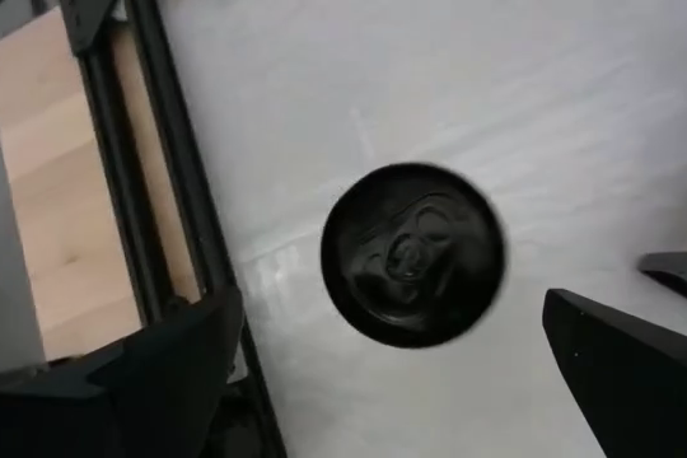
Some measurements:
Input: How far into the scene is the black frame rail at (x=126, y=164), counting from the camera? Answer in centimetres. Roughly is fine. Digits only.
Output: 33
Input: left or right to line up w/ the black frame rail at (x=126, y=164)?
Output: left
